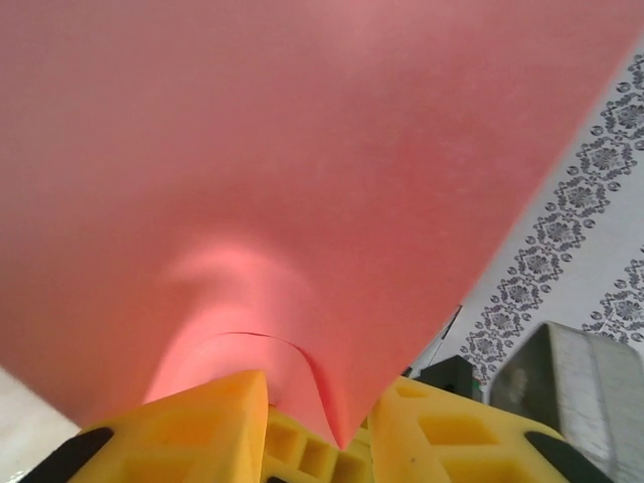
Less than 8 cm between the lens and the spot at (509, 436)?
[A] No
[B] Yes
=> B
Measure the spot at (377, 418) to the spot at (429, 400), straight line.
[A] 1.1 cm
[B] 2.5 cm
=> A
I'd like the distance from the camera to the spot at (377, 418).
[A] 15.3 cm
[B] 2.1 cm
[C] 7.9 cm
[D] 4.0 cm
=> C
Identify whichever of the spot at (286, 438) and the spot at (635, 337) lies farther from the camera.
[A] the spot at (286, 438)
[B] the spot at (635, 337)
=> B
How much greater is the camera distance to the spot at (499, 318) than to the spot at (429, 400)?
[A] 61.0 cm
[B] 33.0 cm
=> A
